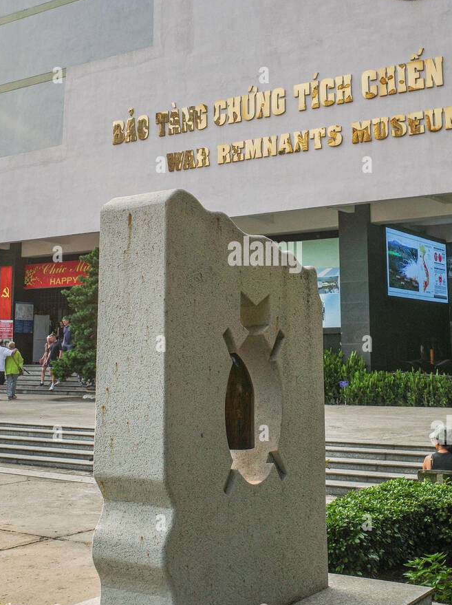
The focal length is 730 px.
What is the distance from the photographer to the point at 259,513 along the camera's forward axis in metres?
4.11

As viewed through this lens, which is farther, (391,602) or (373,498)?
(373,498)

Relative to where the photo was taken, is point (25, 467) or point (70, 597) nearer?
point (70, 597)

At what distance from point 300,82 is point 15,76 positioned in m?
11.8

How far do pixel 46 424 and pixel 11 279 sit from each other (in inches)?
577

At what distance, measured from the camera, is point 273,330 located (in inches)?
175

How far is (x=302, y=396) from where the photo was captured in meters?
4.68

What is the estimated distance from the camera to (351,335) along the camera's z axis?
19.2m

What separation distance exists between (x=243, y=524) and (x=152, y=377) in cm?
106

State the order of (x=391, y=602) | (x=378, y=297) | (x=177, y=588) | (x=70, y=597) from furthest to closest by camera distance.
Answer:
1. (x=378, y=297)
2. (x=70, y=597)
3. (x=391, y=602)
4. (x=177, y=588)

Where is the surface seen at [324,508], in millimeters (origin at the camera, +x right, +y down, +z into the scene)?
(640, 1334, 4736)

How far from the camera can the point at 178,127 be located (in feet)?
68.8

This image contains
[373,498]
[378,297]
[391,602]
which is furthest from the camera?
[378,297]

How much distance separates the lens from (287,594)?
168 inches

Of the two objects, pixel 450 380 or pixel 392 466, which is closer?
pixel 392 466

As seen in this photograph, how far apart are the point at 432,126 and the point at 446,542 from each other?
13022mm

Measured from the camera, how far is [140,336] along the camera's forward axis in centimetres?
356

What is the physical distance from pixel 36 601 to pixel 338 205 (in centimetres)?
1498

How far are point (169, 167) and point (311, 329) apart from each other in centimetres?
1701

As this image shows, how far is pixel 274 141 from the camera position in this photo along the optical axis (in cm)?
1920

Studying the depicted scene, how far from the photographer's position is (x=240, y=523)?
12.9 ft

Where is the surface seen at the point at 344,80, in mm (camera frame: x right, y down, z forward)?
(2975, -5572, 18112)

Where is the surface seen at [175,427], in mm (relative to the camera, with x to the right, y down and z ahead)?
(-237, 595, 3500)
